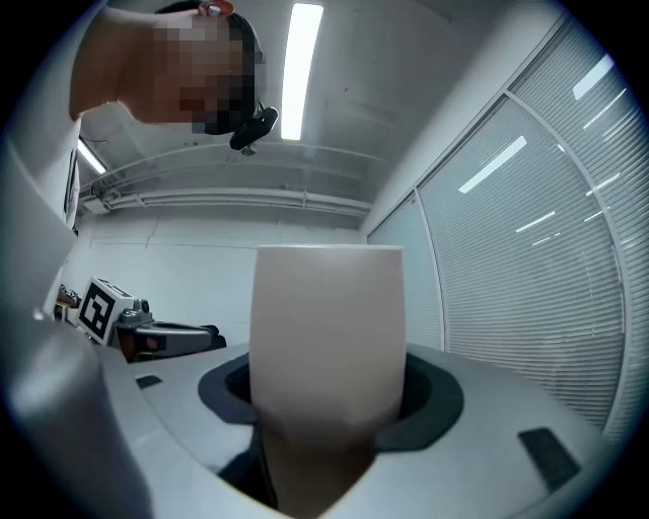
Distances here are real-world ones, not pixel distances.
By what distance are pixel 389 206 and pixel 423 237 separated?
2.370 ft

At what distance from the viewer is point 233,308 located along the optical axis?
1912 millimetres

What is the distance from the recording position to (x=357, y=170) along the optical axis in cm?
241.6

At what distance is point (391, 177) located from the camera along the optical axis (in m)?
1.728

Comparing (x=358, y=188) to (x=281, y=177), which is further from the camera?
(x=358, y=188)

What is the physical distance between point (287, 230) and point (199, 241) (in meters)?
1.499

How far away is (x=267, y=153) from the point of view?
2.099 meters

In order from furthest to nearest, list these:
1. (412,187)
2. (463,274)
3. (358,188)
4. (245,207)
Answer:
(358,188) > (245,207) > (412,187) > (463,274)

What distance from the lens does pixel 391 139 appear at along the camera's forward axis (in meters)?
1.674

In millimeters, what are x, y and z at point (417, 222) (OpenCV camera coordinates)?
(851, -361, 1305)

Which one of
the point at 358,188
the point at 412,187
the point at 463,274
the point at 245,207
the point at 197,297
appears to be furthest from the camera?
the point at 358,188

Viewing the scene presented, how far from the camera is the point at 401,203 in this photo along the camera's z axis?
60.86 inches

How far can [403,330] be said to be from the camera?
2.81 inches

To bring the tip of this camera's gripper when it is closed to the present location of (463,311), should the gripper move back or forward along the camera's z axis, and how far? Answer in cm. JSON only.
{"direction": "forward", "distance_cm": 67.4}

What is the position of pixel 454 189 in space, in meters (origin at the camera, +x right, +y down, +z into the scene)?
(0.951, -0.535, 0.883)

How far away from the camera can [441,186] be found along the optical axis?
1.005 meters

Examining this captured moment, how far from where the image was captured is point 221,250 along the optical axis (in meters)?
2.111

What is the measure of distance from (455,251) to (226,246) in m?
2.793

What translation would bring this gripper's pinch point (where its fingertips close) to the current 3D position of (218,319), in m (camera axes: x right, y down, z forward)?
(-1.530, 0.785, 1.708)

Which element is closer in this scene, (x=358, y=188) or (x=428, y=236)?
(x=428, y=236)

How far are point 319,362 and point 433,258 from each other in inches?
52.44

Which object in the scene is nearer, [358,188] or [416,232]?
[416,232]

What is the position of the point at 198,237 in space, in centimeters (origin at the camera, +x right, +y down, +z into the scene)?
(-213.4, -37.9, 207.4)

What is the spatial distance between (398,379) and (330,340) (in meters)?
0.046

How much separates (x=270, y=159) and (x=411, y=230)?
90.16 inches

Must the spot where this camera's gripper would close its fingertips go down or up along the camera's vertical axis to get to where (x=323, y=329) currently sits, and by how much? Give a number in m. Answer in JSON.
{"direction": "up", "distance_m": 0.019}

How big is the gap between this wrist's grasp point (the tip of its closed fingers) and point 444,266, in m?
1.247
